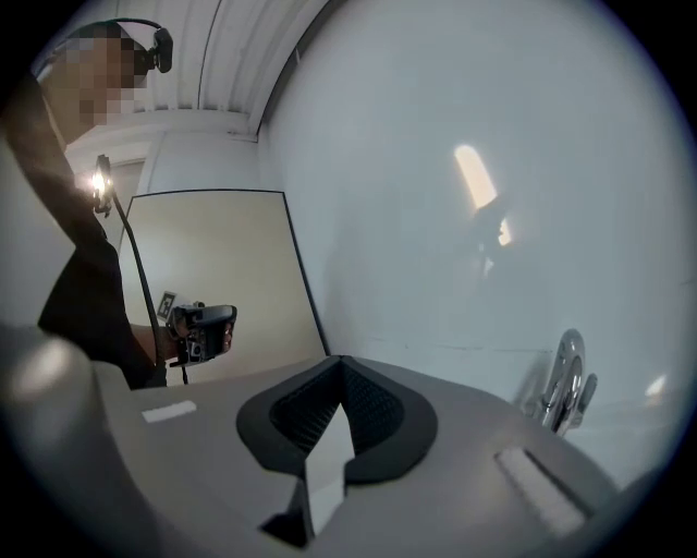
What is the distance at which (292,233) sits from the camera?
35.74 inches

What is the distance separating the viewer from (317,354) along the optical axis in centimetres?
74.1

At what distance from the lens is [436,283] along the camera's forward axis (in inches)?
13.74

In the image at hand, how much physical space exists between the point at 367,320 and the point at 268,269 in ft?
1.75

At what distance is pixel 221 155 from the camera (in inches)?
42.52

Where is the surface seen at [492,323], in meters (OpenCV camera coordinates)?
(0.298, 0.097, 0.255)

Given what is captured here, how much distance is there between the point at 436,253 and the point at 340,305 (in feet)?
1.39

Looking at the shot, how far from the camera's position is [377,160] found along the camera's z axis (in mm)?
421

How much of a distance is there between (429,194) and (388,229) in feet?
0.46

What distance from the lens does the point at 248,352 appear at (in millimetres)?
593

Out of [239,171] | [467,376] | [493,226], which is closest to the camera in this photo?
[493,226]

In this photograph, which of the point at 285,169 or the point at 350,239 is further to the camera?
the point at 285,169

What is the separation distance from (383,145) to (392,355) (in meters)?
0.63

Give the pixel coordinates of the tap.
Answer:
(565, 385)

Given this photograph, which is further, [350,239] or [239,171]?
[239,171]

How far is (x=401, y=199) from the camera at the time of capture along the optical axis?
38.9 centimetres

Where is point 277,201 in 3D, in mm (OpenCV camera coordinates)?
(-412, -456, 928)

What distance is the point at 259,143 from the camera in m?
1.27
